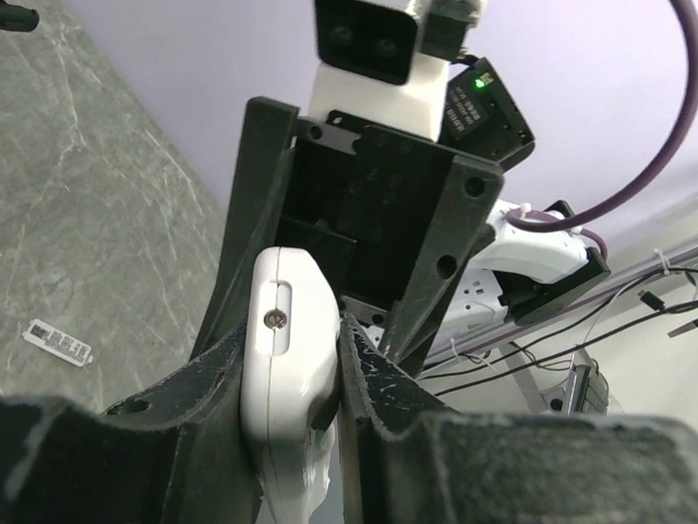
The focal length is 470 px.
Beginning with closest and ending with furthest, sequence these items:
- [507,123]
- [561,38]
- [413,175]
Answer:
[413,175], [507,123], [561,38]

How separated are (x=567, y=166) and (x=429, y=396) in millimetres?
774

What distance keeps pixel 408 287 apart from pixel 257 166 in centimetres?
7.7

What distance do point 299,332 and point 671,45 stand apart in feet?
2.656

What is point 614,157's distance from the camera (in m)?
0.757

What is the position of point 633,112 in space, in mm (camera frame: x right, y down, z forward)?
(424, -223, 724)

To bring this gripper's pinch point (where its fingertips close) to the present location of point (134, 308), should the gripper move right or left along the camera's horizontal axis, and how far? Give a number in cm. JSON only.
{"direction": "left", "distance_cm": 22.5}

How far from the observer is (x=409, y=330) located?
6.95 inches

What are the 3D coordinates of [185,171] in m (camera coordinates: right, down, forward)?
(-0.261, -0.144, 0.740)

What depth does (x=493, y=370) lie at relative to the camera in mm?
873

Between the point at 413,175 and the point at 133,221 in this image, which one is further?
the point at 133,221

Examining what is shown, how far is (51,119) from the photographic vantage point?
53.9cm

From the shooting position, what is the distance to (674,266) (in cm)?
74.5

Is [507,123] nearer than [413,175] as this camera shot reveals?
No

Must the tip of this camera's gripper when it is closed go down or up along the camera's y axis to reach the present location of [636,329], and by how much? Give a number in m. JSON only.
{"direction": "down", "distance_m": 0.122}

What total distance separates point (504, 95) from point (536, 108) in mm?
529

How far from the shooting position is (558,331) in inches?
32.95

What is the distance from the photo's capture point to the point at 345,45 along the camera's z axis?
0.620 ft

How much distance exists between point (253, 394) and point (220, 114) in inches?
28.68

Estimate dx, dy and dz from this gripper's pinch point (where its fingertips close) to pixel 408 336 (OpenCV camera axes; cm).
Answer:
(3.6, 0.9, 2.8)

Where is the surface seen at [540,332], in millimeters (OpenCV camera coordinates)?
(337, 125, 850)

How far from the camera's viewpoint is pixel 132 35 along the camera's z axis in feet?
2.337

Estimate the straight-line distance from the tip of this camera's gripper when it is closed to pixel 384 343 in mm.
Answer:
39

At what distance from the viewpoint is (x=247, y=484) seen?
0.099m

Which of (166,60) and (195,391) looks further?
(166,60)

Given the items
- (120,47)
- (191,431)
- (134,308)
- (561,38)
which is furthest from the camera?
(120,47)

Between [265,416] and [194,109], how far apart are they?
755 mm
